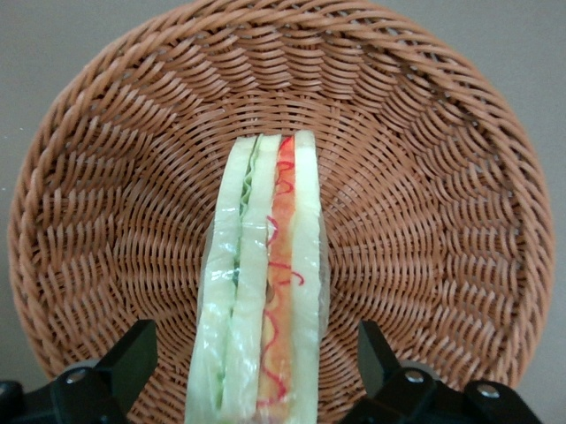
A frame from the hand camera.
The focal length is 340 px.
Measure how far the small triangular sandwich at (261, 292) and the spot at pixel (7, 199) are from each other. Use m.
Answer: 0.209 m
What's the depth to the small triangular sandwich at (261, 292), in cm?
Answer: 13.8 cm
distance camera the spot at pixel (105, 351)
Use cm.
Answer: 22.1 cm
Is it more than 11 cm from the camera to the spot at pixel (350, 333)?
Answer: yep
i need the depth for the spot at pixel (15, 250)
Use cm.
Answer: 18.6 cm
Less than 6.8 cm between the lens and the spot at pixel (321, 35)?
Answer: nope
